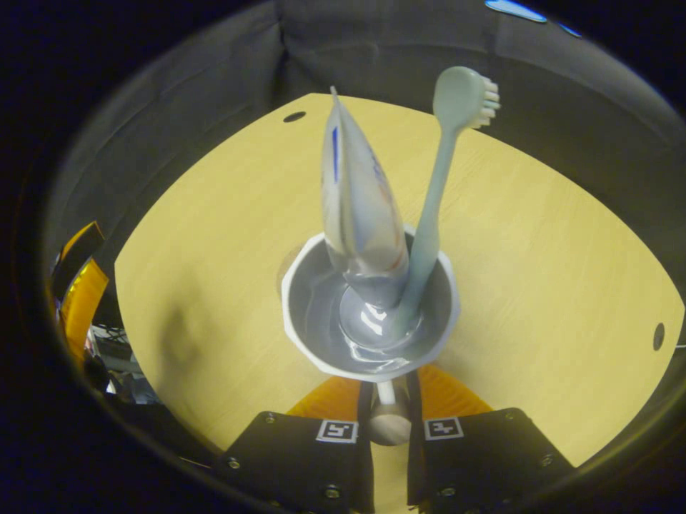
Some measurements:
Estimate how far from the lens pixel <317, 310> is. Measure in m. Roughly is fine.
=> 0.12 m
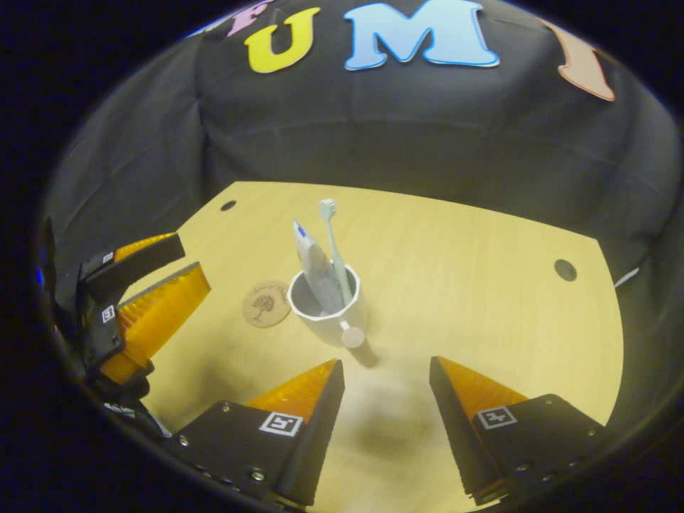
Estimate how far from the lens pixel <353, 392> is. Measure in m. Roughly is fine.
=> 0.24 m
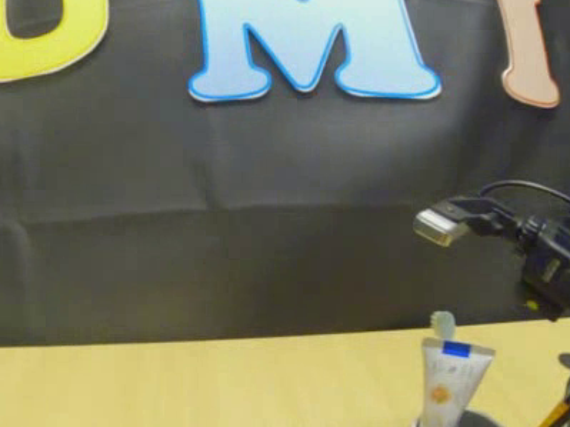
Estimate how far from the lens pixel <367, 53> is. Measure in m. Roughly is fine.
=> 0.67 m
